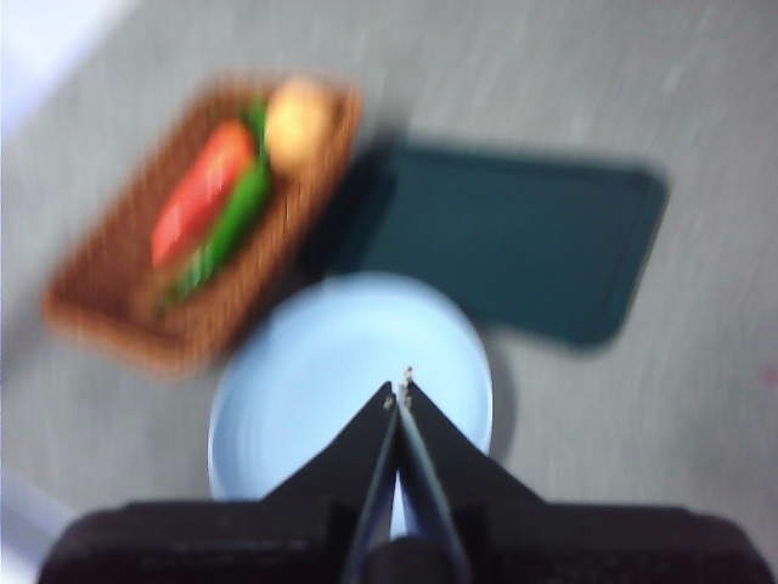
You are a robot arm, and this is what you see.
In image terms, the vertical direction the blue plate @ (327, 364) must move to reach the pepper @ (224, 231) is up.
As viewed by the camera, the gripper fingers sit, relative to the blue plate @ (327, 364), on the right.
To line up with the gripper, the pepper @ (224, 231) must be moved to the right in this image.
